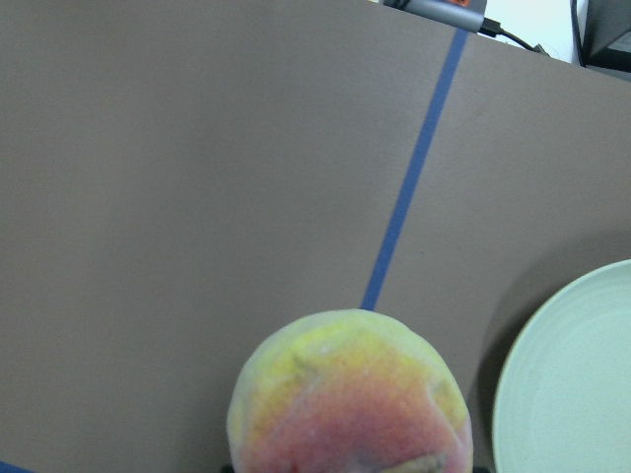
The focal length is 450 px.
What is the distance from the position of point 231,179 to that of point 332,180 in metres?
0.075

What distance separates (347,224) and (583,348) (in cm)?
18.8

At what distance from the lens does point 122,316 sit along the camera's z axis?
32.5cm

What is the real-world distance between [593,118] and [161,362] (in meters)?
0.369

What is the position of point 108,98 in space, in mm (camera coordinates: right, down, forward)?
(-154, -102, 338)

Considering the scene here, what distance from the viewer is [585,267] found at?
1.100 feet

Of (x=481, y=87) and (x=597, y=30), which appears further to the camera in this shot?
(x=597, y=30)

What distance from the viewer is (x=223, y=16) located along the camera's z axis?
0.347m

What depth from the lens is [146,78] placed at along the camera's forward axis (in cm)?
34.0

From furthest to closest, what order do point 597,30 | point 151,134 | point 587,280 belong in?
point 597,30 > point 151,134 > point 587,280

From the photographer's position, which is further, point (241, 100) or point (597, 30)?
point (597, 30)

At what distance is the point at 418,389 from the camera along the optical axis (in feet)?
0.533

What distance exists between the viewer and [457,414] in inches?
6.68

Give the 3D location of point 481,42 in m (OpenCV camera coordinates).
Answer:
(0.128, -0.148, 0.351)

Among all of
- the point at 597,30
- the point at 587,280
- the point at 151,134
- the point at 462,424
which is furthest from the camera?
the point at 597,30

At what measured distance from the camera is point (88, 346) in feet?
1.059

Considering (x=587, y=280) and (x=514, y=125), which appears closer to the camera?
(x=587, y=280)

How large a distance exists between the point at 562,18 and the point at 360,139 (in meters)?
0.286

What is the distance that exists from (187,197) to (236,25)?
0.450 ft

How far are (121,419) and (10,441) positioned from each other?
3.08 inches

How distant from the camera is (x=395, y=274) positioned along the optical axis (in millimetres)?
333

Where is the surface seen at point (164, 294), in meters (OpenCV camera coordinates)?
(-0.109, 0.043, 0.327)

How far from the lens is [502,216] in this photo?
0.338 m
